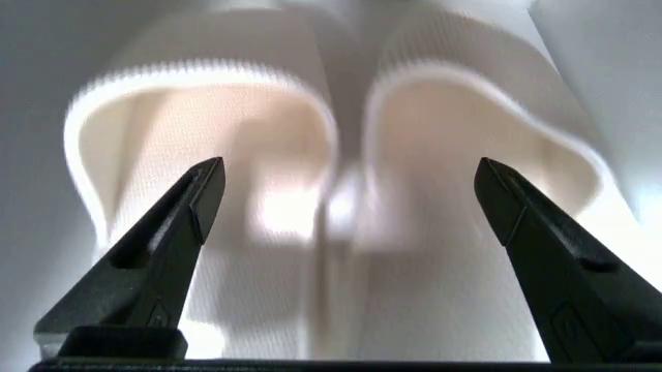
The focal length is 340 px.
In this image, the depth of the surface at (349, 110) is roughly 8 in.
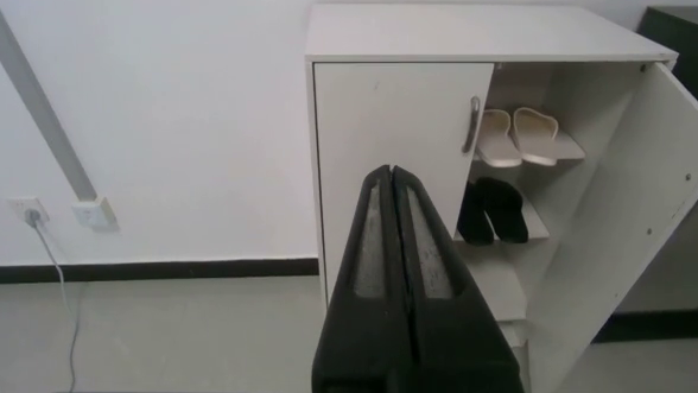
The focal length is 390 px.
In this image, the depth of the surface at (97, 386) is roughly 37 in.
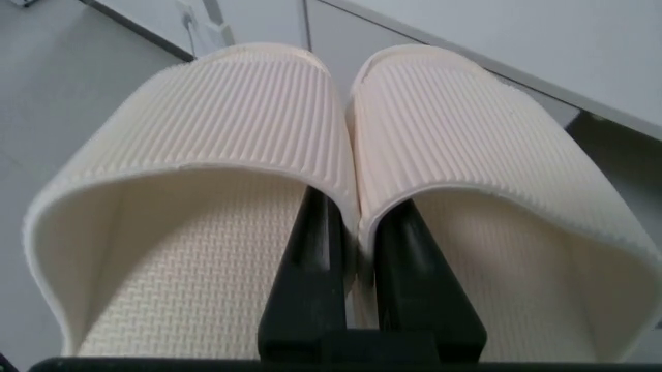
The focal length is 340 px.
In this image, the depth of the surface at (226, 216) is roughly 7 in.
